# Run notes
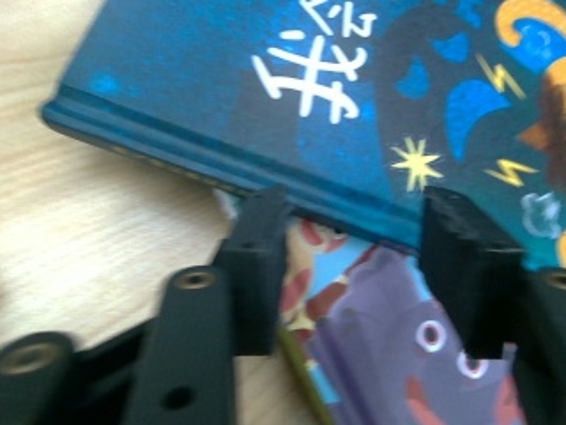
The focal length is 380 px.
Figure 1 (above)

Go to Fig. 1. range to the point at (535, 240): 11.7 cm.
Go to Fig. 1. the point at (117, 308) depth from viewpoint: 11.6 cm.
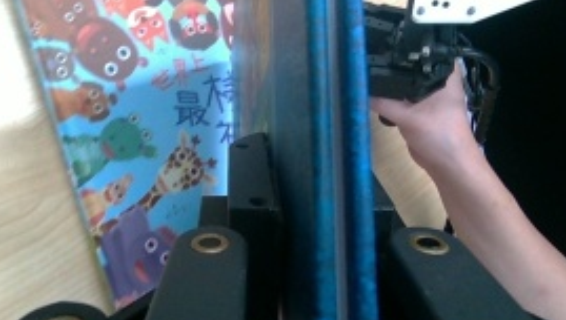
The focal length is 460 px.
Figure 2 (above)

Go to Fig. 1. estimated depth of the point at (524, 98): 13.4 cm.
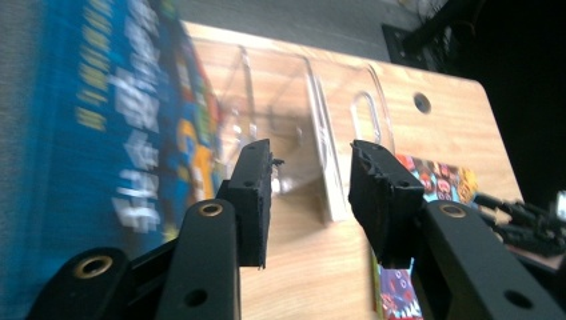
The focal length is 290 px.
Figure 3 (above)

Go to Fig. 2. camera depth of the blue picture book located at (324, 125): 6.9 cm.
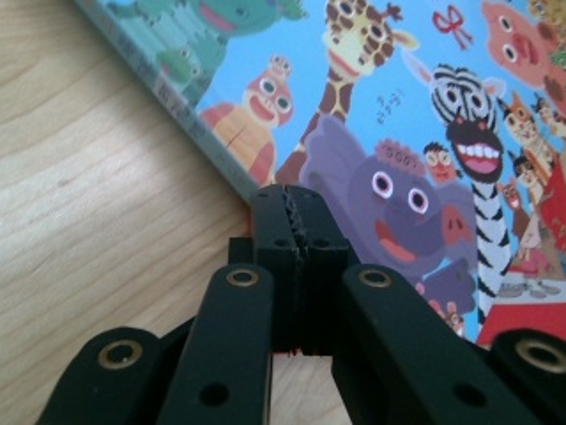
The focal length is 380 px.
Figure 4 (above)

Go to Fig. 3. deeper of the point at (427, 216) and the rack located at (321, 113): The rack located at (321, 113).
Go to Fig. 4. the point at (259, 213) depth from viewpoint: 9.0 cm.
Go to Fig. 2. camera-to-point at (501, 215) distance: 41.7 cm.
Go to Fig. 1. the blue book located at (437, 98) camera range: 12.6 cm.
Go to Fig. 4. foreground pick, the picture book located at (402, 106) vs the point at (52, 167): The point at (52, 167).
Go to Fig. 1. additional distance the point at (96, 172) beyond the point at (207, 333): 6.6 cm.
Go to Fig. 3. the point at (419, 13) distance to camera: 202.4 cm.
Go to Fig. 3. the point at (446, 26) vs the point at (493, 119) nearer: The point at (493, 119).
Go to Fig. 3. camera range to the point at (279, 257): 38.7 cm.
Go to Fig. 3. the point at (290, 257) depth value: 39.3 cm.
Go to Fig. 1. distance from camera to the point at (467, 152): 12.2 cm.
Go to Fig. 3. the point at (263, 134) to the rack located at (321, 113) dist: 12.8 cm.
